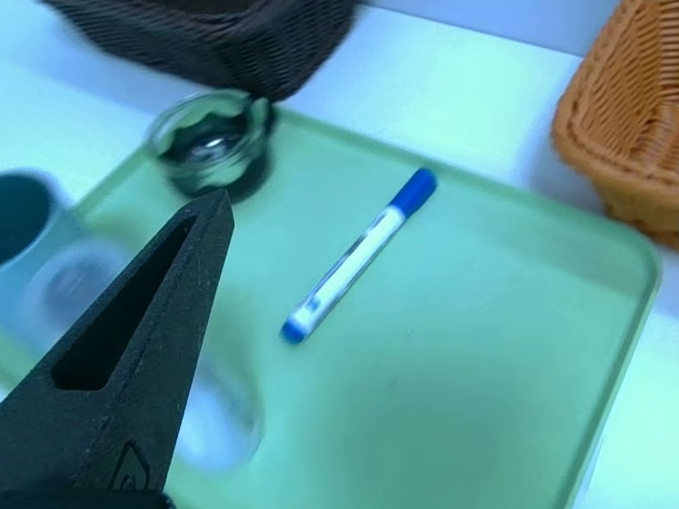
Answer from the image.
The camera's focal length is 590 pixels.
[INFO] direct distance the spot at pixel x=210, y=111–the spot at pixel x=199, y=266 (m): 0.35
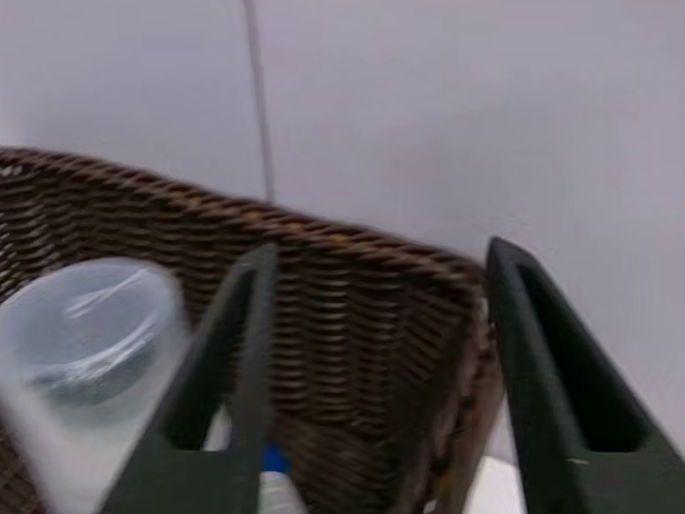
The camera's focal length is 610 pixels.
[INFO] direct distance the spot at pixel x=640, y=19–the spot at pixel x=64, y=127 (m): 0.29
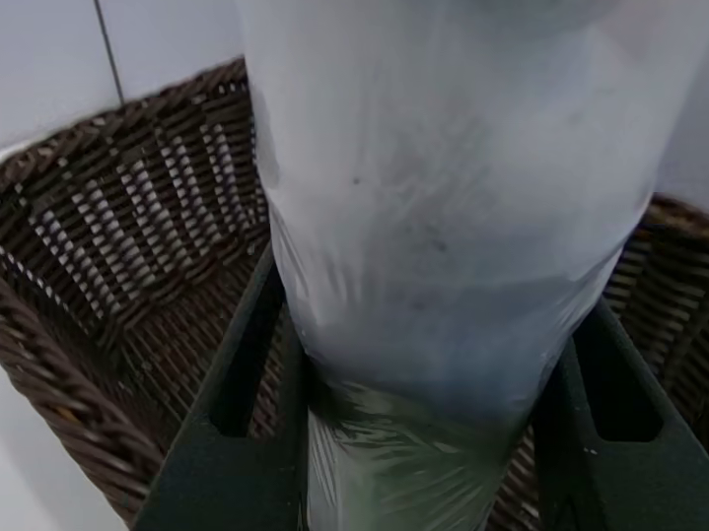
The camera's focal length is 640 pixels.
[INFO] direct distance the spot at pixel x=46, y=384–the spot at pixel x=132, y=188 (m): 0.15
